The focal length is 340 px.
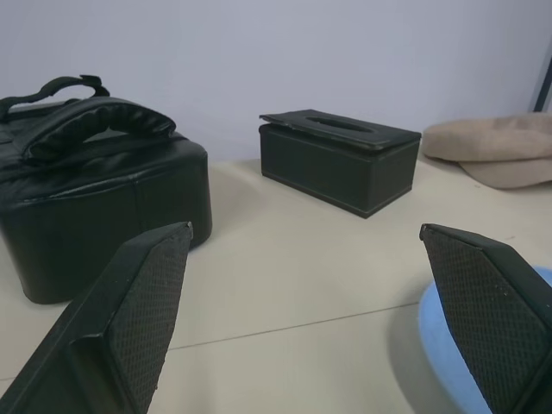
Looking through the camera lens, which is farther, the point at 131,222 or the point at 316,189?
the point at 316,189

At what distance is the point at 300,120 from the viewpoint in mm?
483

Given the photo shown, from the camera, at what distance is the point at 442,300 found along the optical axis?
90mm

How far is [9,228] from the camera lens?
0.842 feet

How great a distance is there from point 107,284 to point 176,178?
266mm

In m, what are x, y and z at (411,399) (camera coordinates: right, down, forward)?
(0.083, 0.119, 0.208)

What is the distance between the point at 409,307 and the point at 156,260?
0.836 ft

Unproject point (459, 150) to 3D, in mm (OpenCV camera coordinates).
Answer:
(285, -90, 528)

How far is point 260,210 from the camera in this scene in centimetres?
44.5

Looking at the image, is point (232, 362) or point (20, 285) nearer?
point (232, 362)

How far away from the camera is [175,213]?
334 mm

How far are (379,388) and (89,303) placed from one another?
0.21 m

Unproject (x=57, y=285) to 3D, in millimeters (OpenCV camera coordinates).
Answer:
(-186, 66, 287)

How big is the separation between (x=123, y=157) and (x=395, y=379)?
28.4cm

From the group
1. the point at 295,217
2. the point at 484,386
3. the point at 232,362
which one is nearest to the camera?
the point at 484,386

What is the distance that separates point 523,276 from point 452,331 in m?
0.03

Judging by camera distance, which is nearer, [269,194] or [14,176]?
[14,176]

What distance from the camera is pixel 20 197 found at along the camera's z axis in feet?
0.82

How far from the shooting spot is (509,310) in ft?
0.21

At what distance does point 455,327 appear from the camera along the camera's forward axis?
0.08 metres

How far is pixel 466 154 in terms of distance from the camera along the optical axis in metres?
0.52

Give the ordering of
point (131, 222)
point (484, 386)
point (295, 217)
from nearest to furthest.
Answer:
point (484, 386), point (131, 222), point (295, 217)

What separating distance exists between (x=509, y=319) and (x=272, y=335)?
0.699ft
